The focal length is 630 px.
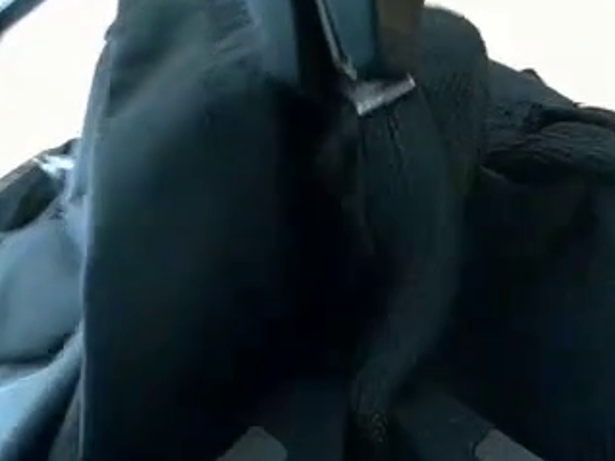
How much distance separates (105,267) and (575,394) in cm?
8.1

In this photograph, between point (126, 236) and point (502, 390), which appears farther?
point (502, 390)

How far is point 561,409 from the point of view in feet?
0.353

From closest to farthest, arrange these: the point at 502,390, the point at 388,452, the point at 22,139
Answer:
the point at 388,452, the point at 502,390, the point at 22,139

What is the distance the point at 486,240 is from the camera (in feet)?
0.368

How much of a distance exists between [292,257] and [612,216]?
59mm

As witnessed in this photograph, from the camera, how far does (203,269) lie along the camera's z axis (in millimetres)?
92

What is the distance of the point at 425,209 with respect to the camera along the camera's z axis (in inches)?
3.63

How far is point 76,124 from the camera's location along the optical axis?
0.440 metres

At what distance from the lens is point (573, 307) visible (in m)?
0.110

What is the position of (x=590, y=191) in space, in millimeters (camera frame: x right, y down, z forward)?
(51, -7, 113)

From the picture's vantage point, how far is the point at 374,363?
0.088 metres

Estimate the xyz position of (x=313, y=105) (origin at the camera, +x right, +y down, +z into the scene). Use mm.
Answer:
(1, -19, 95)

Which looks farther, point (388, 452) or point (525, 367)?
point (525, 367)

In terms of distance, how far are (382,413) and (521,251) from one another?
4.7 cm

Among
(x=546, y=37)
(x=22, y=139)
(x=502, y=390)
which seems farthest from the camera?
(x=22, y=139)

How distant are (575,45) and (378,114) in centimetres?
14.4

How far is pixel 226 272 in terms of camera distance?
0.094 meters

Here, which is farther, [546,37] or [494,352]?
[546,37]

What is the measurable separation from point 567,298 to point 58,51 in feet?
1.640

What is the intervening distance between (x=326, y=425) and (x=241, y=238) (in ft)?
0.108

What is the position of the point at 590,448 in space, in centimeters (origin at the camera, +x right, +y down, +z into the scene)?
(4.9, 3.7, 10.5)

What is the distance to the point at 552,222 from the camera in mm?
113
